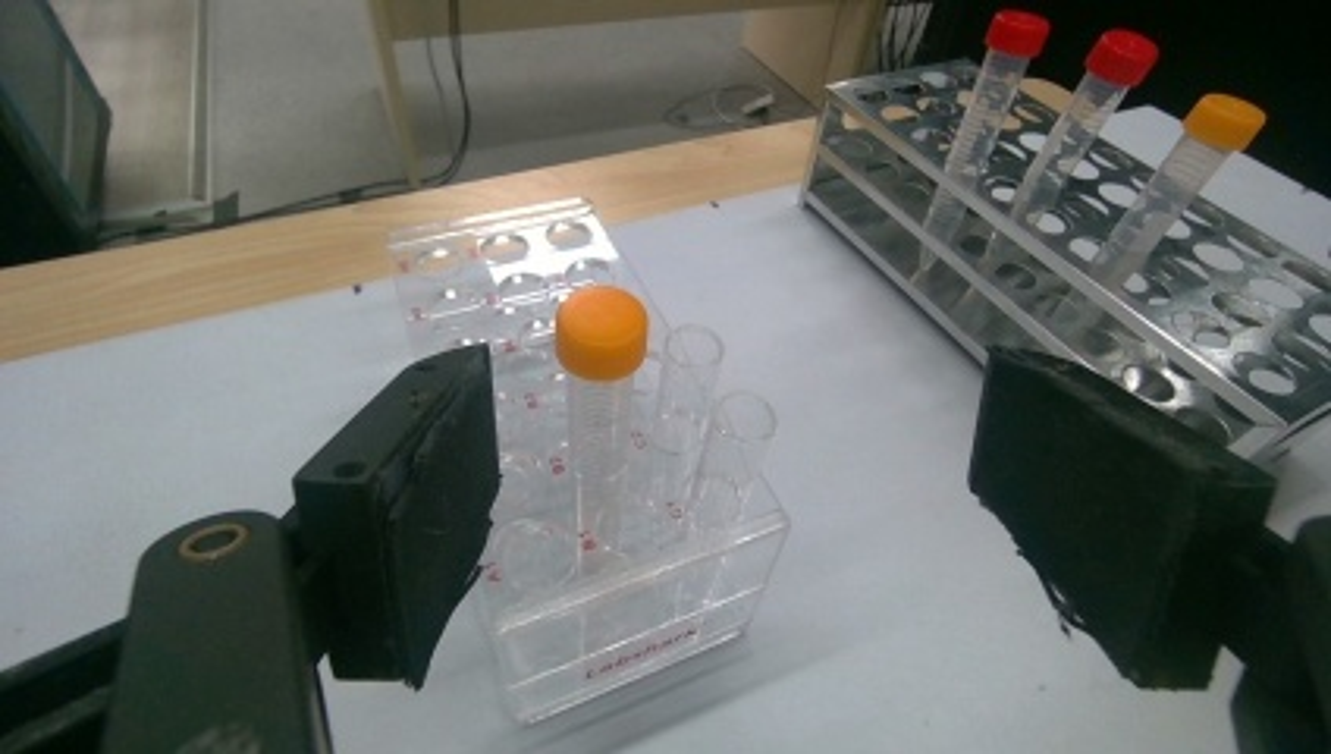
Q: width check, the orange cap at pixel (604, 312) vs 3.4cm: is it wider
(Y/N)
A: N
